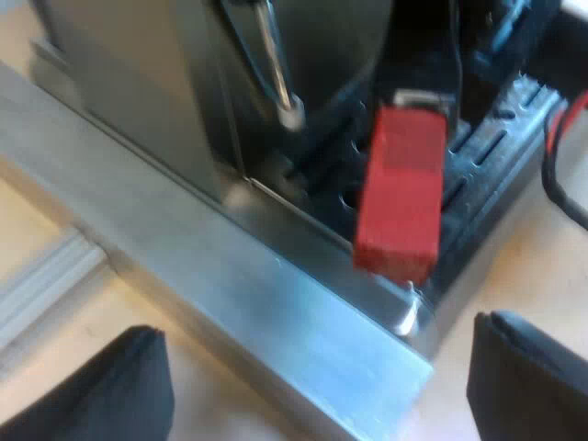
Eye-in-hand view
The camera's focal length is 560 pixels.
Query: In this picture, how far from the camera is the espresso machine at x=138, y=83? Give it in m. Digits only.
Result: 0.289
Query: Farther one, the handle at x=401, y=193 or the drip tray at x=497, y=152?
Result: drip tray
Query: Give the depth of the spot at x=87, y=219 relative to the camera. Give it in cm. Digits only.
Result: 30.9
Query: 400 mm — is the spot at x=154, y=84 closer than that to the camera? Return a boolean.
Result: True
